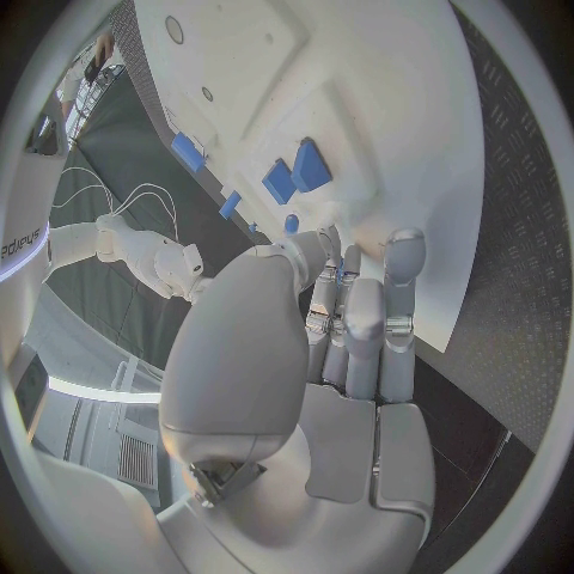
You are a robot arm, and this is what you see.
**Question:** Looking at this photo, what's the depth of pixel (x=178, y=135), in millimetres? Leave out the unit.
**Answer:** 186

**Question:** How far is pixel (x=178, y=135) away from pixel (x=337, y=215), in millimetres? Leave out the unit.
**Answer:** 281

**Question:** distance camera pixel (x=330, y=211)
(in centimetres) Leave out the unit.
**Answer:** 12.5

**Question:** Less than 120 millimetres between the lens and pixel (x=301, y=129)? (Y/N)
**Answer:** Y

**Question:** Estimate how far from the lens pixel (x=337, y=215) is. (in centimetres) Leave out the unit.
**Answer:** 12.3

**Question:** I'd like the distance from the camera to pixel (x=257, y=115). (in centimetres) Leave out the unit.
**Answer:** 8.7

